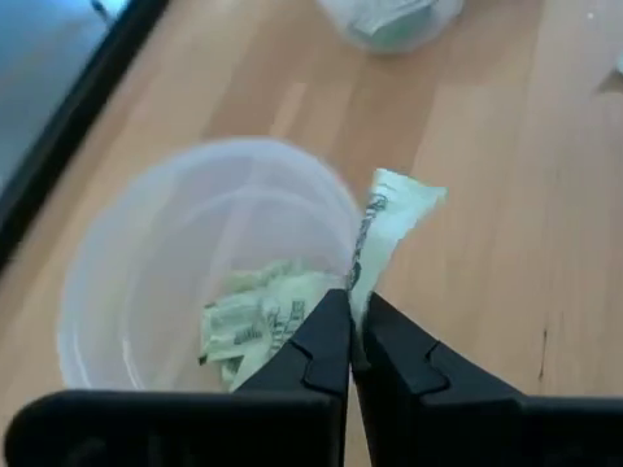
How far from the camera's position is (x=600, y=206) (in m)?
0.196

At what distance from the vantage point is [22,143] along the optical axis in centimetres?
172.4

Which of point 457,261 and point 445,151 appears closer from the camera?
point 457,261

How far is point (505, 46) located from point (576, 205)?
11.0cm

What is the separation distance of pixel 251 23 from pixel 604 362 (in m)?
0.304

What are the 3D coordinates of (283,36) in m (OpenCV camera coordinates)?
(-0.020, -0.141, 0.302)

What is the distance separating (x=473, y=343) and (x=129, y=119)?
0.271m

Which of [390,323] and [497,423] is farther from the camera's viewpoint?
[390,323]

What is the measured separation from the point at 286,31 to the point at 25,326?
0.856 feet

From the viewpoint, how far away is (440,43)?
0.860ft

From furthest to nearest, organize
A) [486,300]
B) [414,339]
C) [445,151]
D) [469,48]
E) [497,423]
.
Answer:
1. [469,48]
2. [445,151]
3. [486,300]
4. [414,339]
5. [497,423]

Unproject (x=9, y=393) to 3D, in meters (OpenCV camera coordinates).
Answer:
(-0.170, 0.090, 0.228)

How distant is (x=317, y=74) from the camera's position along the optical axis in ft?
0.908

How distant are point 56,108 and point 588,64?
347mm

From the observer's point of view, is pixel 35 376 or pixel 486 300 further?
pixel 35 376

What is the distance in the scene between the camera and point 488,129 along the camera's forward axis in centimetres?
22.8

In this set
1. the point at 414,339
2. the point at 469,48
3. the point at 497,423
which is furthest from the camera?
the point at 469,48

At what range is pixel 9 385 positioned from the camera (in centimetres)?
23.0

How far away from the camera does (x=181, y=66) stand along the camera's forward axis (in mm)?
316

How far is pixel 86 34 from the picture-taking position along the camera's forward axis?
196.0 cm

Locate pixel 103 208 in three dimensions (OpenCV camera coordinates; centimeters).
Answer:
(-13.8, -1.7, 27.2)

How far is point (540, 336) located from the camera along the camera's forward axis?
17.8 centimetres

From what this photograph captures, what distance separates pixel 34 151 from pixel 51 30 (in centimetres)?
229.3
